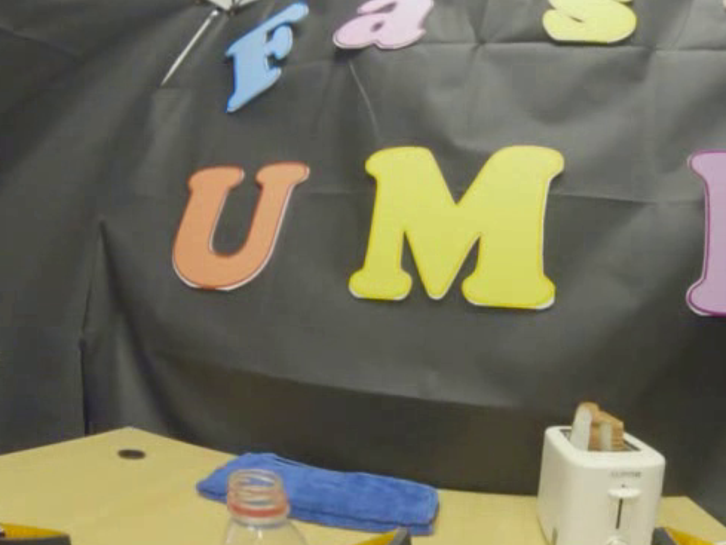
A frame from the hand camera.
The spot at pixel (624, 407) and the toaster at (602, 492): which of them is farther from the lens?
spot at pixel (624, 407)
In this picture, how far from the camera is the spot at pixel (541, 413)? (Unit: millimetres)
672
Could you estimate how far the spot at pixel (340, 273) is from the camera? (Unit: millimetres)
884
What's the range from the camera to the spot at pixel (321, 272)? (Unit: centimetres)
90.4
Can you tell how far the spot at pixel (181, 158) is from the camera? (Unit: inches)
48.2
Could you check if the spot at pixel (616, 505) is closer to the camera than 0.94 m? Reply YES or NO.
YES
